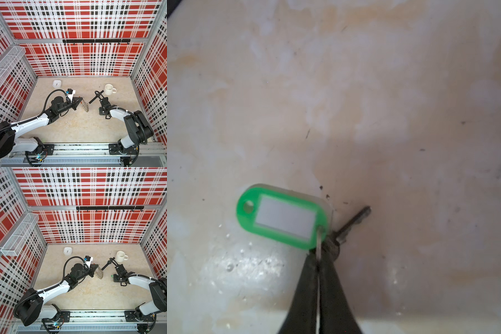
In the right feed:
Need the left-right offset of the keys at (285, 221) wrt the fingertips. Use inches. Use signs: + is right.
-0.6
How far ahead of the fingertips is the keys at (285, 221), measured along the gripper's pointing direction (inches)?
0.6
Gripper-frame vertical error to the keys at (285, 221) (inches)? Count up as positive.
0.7
